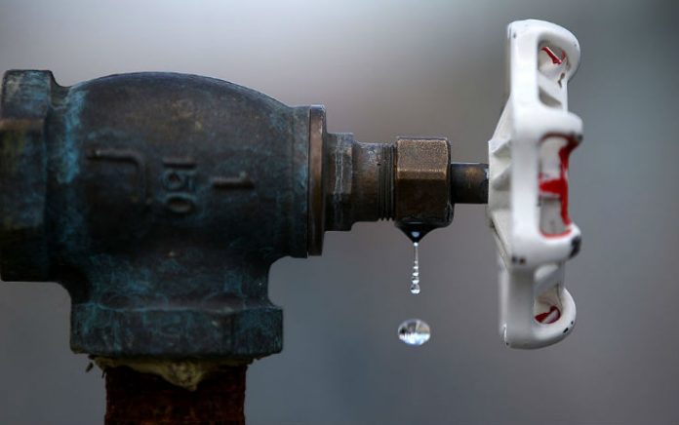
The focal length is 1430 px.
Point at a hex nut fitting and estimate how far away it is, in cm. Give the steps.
Position in the image: (422, 182)
Edges: (420, 137), (424, 227)
Span in pixels = sqrt((424 - 420)^2 + (227 - 137)^2) = 90 px
Physical span ≈ 2.2 cm
Depth = focal length * physical span / span in pixels = 1430 * 2.2 / 90 = 35.0 cm
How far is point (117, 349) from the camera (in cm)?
32.7
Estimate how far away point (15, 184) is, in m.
0.324
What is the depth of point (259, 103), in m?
0.341
